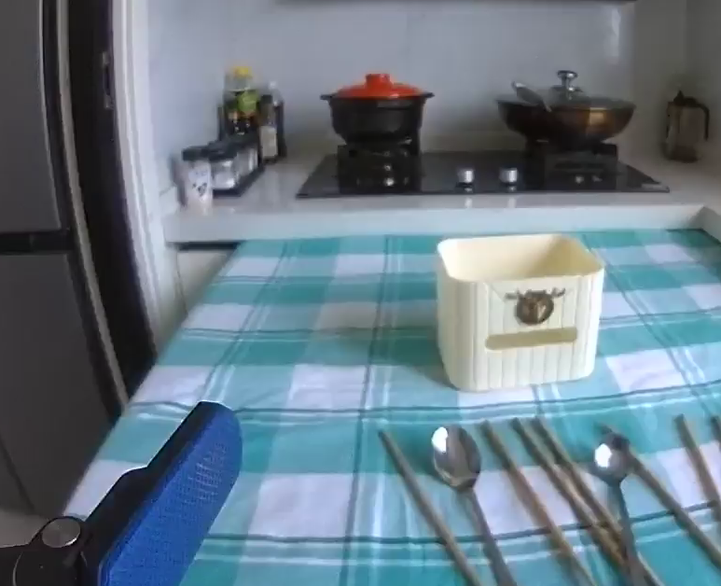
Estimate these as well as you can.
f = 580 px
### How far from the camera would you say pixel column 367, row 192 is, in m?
It's 1.131 metres away.

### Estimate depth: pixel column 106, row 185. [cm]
About 95.4 centimetres.

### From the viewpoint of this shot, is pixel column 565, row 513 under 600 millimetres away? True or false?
true

